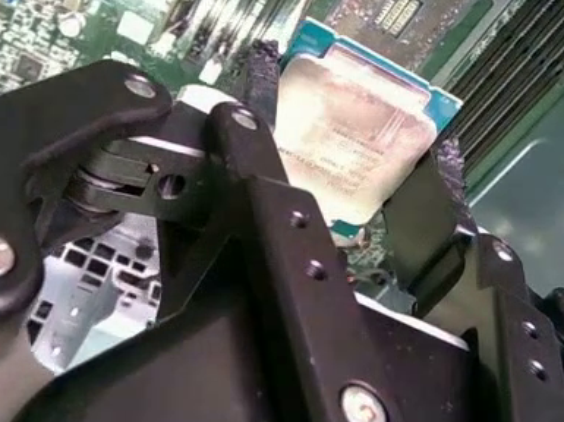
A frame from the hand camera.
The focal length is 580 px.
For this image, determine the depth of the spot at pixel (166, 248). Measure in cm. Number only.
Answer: 10.9
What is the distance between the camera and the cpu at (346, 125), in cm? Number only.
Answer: 14.2
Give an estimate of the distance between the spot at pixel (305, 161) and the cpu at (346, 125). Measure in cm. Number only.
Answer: 1.5
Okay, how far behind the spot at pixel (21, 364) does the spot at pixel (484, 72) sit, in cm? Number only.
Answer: 19.2
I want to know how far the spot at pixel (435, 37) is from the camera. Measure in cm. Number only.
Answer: 25.0
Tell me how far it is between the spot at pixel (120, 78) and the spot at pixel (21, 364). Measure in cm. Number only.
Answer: 5.5
